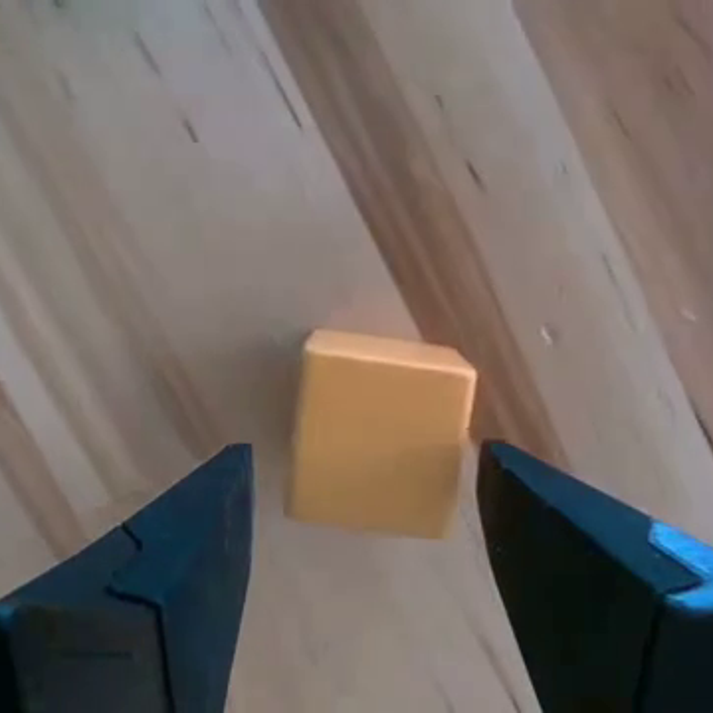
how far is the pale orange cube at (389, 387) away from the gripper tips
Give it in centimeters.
Estimated at 1.4 centimeters.
